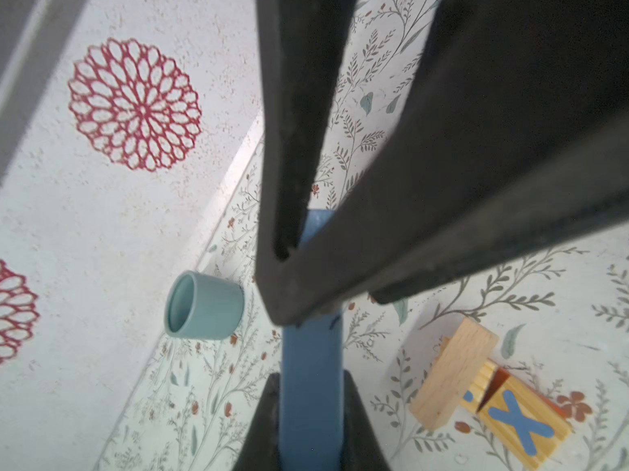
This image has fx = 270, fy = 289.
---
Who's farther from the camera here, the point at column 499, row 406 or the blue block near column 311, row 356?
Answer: point at column 499, row 406
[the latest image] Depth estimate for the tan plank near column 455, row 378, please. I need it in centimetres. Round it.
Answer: 14
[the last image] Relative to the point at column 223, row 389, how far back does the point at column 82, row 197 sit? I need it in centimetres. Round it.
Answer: 5
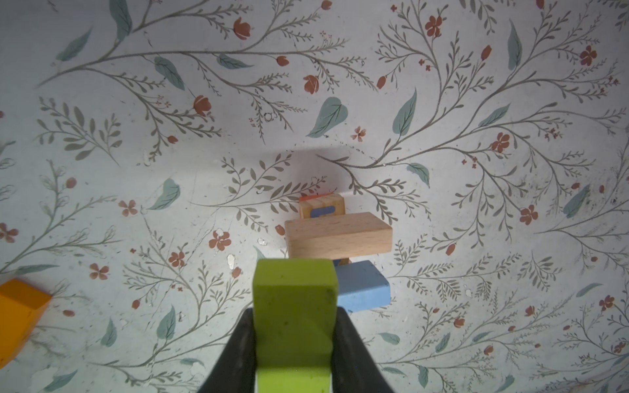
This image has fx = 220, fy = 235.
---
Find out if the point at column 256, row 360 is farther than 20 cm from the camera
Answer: no
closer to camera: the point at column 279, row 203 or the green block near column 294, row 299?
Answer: green block near column 294, row 299
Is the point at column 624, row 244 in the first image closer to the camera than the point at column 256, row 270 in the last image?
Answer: no
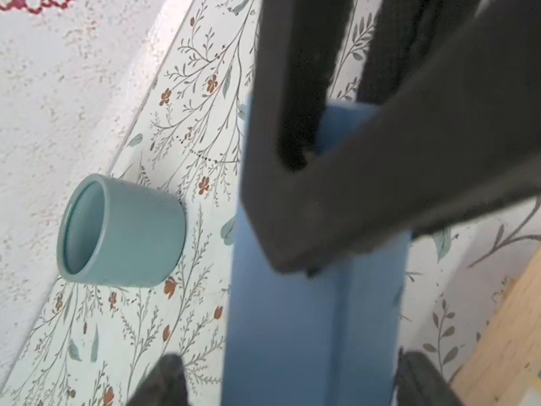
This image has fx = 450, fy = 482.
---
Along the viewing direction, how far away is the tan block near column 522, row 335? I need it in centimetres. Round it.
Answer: 15
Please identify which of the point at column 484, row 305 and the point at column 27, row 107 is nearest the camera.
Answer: point at column 484, row 305
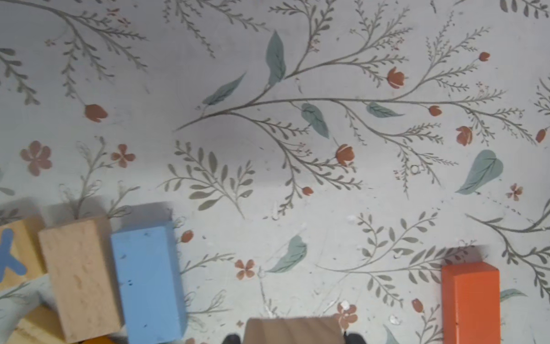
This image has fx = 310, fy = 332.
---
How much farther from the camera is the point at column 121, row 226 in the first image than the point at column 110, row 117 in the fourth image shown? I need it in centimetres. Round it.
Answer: 26
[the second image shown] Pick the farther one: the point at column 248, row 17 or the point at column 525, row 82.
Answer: point at column 525, row 82
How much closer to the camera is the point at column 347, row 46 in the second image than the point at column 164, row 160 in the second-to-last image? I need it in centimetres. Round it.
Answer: 28
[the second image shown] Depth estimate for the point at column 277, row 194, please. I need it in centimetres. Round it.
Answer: 17
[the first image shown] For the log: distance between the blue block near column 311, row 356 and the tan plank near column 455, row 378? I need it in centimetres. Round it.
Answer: 11
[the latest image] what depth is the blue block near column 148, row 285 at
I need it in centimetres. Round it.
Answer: 17
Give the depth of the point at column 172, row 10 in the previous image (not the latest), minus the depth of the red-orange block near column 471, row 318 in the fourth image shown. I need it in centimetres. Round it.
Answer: 32
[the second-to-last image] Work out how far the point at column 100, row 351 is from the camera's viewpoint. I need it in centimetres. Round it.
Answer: 44
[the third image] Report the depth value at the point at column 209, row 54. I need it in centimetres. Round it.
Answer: 42
